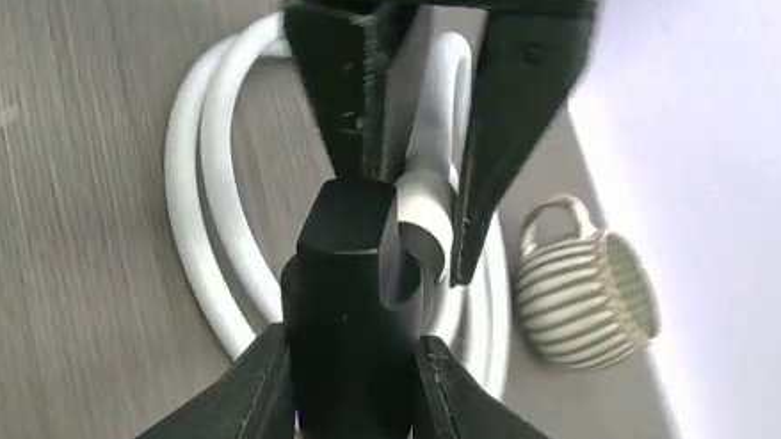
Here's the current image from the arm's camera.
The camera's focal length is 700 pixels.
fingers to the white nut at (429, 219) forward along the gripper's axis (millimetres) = 37
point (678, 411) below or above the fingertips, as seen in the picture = below
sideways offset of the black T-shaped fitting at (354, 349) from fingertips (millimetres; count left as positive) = -1
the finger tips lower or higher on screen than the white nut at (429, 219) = lower
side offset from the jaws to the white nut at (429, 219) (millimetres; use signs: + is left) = -18
